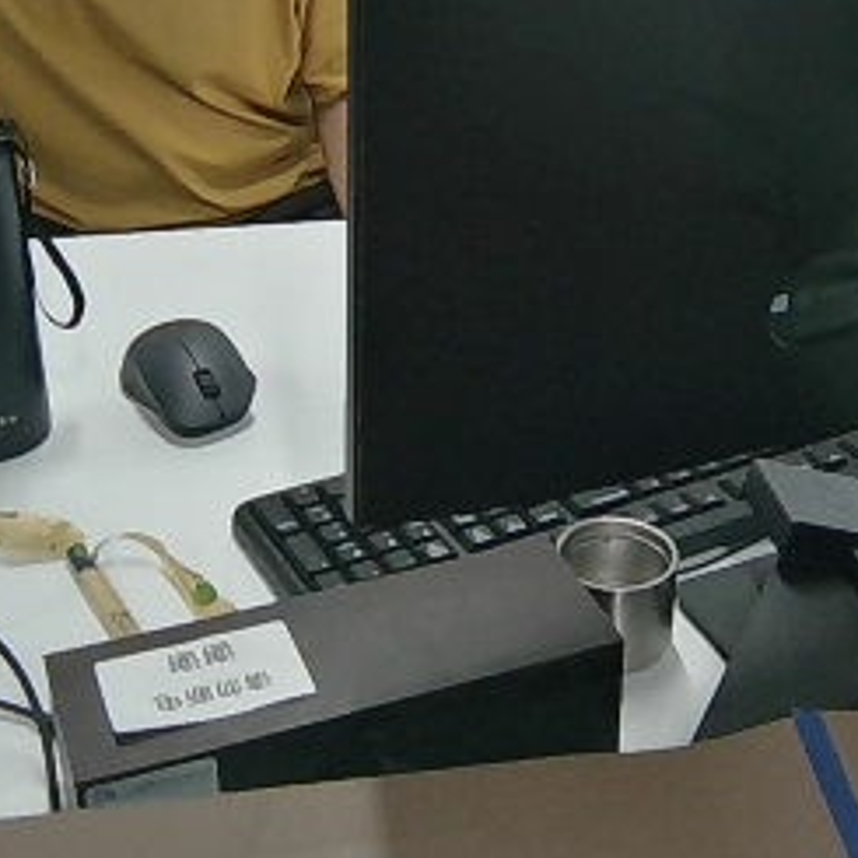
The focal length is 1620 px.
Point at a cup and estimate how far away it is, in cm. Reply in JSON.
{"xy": [621, 558], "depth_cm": 76.1}
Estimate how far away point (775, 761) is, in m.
0.555
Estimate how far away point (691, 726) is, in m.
0.725
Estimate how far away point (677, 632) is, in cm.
77.8
